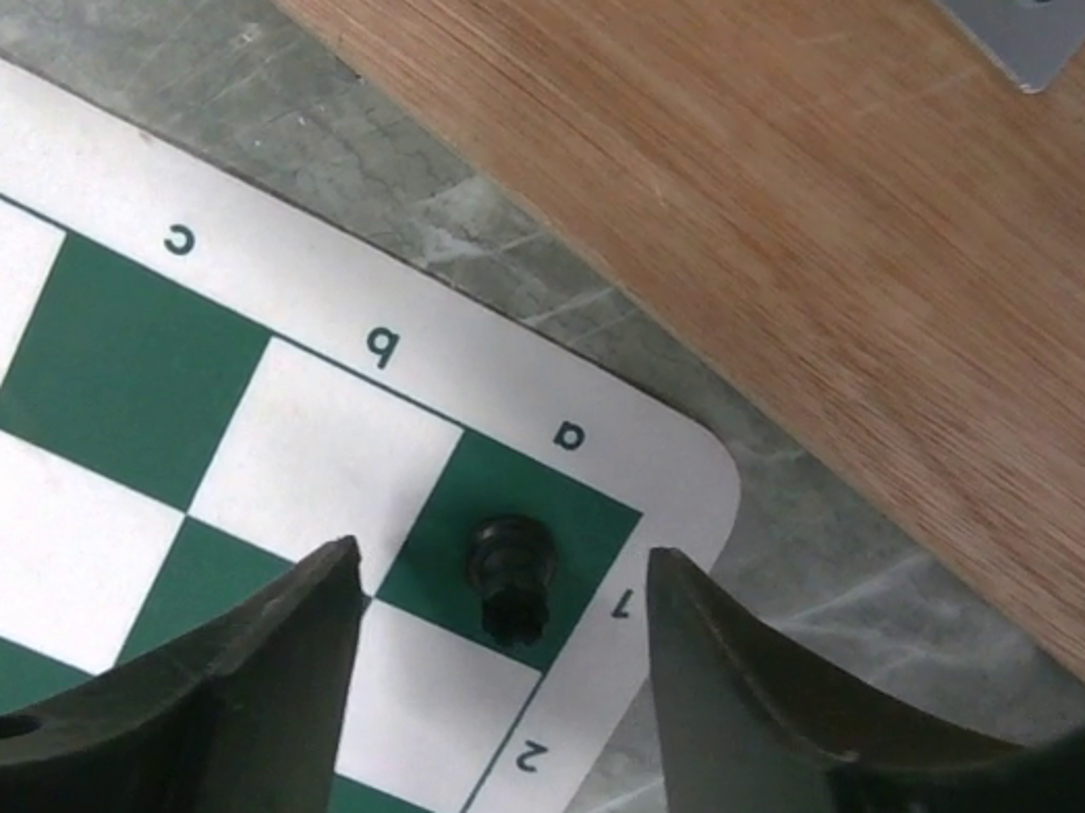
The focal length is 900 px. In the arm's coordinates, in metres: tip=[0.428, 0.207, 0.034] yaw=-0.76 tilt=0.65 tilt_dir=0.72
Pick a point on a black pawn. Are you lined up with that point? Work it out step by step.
Black pawn: pixel (509, 542)
Spot straight below the gripper: (499, 560)
Offset right in the picture ≈ 0.003 m
Offset up in the picture ≈ 0.000 m
Picture right, in the arm's axes = (cos(yaw), sin(yaw)) = (cos(-0.76), sin(-0.76)) = (0.725, -0.689)
Picture up, in the arm's axes = (-sin(yaw), cos(yaw)) = (0.689, 0.725)
Move = offset right · picture right + offset up · picture up = 0.003 · (0.725, -0.689) + 0.000 · (0.689, 0.725) = (0.002, -0.002) m
Target = tip + move = (0.428, 0.207) + (0.002, -0.002) = (0.430, 0.205) m
Distance to move = √(0.002² + (-0.002)²) = 0.003 m
Lined up (within 0.02 m)? 0.003 < 0.02, so yes
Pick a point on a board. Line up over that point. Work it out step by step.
Board: pixel (38, 382)
Spot straight below the gripper: (499, 560)
Offset right in the picture ≈ -0.078 m
Offset up in the picture ≈ 0.028 m
Picture right, in the arm's axes = (cos(yaw), sin(yaw)) = (cos(-0.76), sin(-0.76)) = (0.725, -0.689)
Picture up, in the arm's axes = (-sin(yaw), cos(yaw)) = (0.689, 0.725)
Move = offset right · picture right + offset up · picture up = -0.078 · (0.725, -0.689) + 0.028 · (0.689, 0.725) = (-0.037, 0.074) m
Target = tip + move = (0.428, 0.207) + (-0.037, 0.074) = (0.391, 0.281) m
Distance to move = √((-0.037)² + 0.074²) = 0.083 m
Already lined up (within 0.02 m)? 0.083 ≥ 0.02, so no
